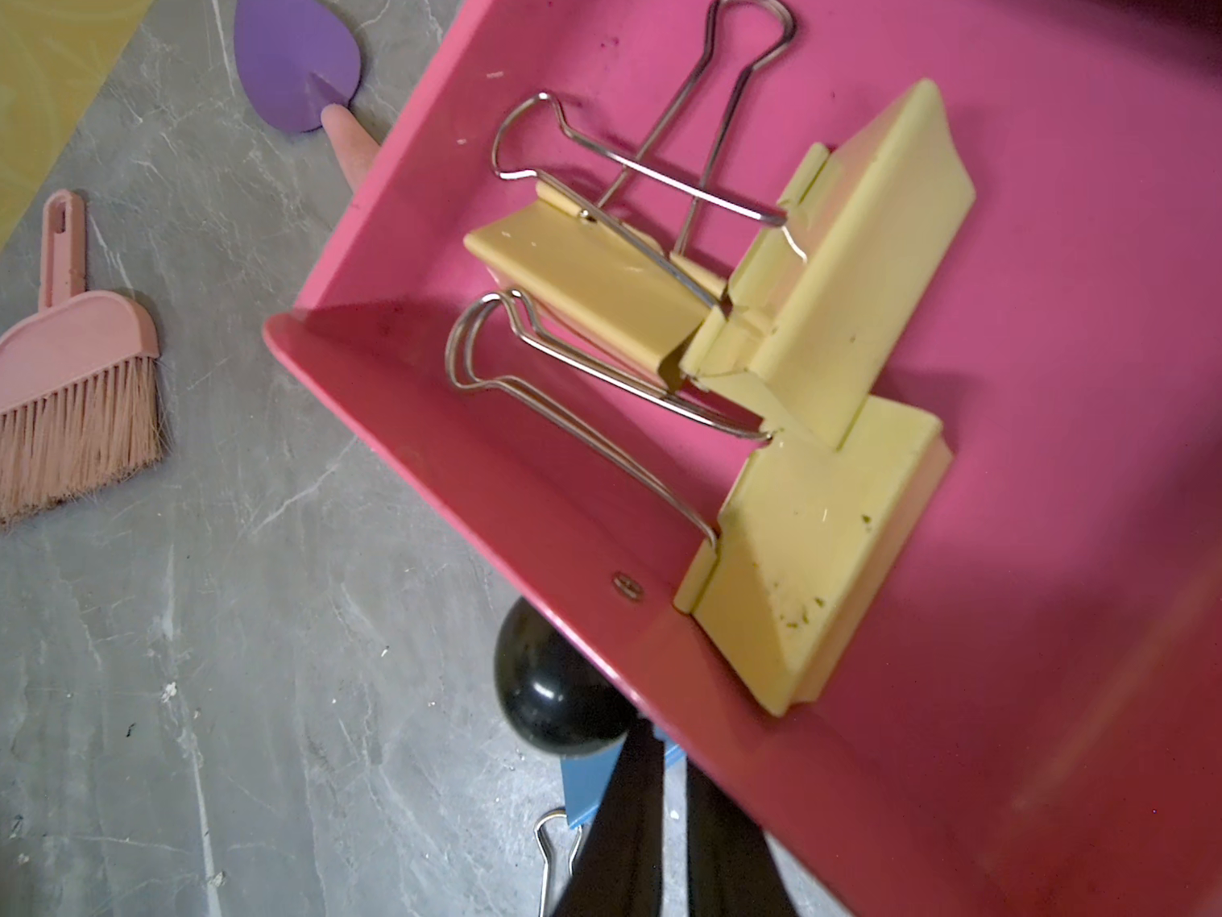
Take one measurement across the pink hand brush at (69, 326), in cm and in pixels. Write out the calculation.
Physical span: about 18.4 cm
Edge pixels: (57, 504), (78, 197)
Apparent span = sqrt((78 - 57)^2 + (504 - 197)^2) = 308 px
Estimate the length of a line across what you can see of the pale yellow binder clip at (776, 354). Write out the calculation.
Physical span: about 9.6 cm
Edge pixels: (522, 210), (949, 453)
Apparent span = sqrt((949 - 522)^2 + (453 - 210)^2) = 491 px
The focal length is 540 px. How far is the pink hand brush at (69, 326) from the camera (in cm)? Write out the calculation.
Depth = focal length * physical span / apparent span = 540 * 18.4 / 308 = 32.3 cm
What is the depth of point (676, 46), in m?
0.118
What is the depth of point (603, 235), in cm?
11.9
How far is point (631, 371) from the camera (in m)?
0.115
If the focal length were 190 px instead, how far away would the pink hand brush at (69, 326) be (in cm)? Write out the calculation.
Depth = focal length * physical span / apparent span = 190 * 18.4 / 308 = 11.4 cm
